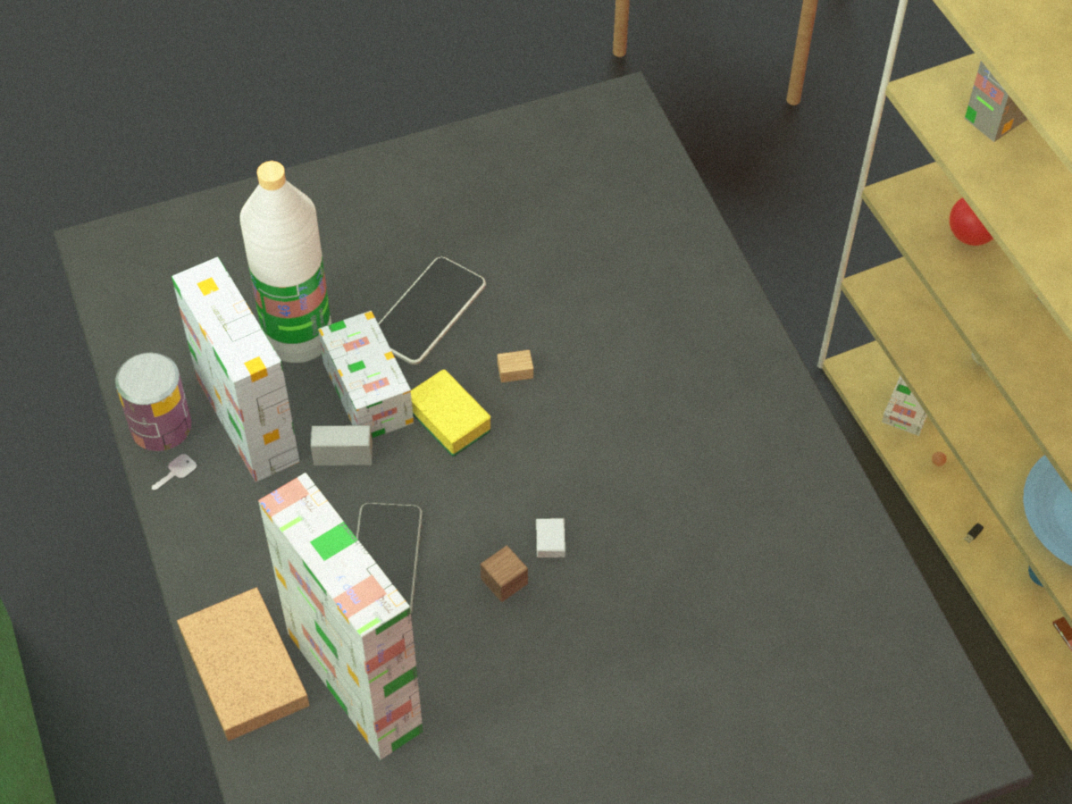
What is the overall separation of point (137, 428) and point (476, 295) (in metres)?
0.465

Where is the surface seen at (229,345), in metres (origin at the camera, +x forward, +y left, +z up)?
(2.114, 0.344, 0.064)

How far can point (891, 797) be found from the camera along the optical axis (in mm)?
2041

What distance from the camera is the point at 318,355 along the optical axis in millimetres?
2364

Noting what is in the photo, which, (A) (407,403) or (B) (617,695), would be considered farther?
(A) (407,403)

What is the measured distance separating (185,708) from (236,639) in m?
1.059

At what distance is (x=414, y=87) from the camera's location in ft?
12.794

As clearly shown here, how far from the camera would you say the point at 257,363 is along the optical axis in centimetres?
210.0

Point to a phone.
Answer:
(430, 309)

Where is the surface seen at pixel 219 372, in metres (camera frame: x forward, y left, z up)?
(2.152, 0.361, 0.033)

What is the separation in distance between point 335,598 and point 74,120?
2270 millimetres

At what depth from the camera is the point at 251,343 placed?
83.27 inches

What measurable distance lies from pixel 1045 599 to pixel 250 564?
1.586m

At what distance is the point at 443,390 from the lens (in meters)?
2.295

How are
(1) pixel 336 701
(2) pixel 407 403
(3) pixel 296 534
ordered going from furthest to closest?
(2) pixel 407 403, (1) pixel 336 701, (3) pixel 296 534

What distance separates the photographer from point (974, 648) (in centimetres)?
318.4

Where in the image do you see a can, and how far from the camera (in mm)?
(154, 401), 2196 mm

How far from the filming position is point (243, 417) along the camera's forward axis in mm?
2146

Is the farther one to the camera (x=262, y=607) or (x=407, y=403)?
(x=407, y=403)
